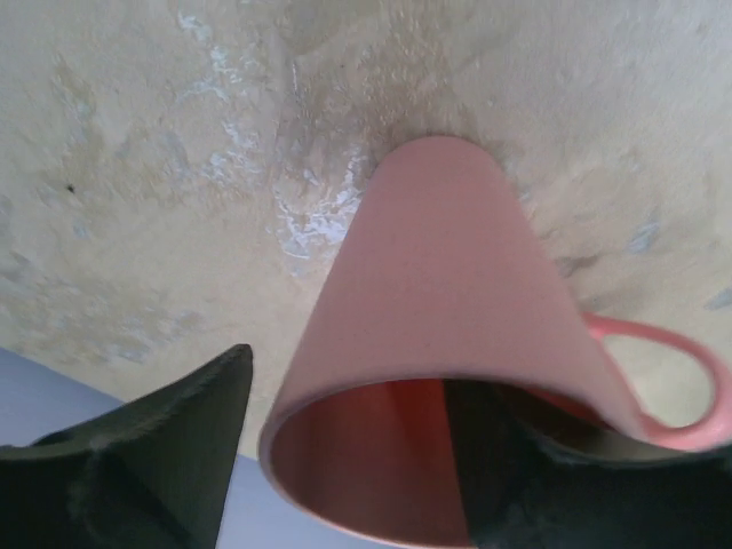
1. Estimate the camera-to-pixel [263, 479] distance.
400 millimetres
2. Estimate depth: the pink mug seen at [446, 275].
98 millimetres
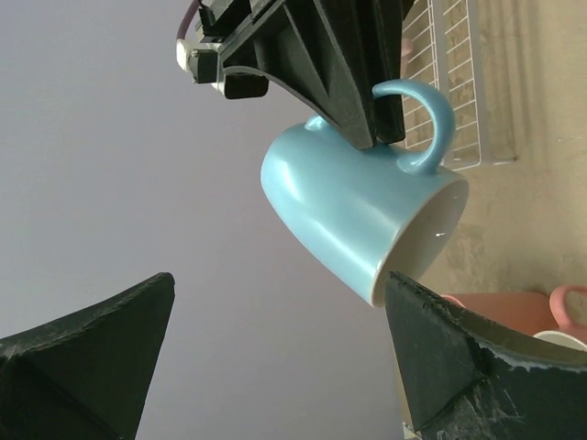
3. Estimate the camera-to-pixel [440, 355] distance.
94 millimetres
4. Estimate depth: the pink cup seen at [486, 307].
368 millimetres
